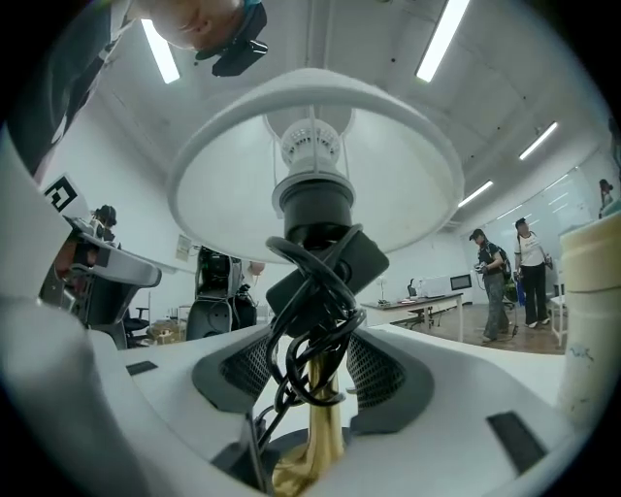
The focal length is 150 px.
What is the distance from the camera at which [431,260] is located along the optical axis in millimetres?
3639

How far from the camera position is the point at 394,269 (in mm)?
3565

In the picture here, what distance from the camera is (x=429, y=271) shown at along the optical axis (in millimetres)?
3539

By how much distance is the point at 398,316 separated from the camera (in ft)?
10.37

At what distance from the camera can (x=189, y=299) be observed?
2705 mm

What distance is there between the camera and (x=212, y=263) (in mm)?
809

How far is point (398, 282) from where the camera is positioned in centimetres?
345.4

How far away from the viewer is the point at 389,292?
3389mm
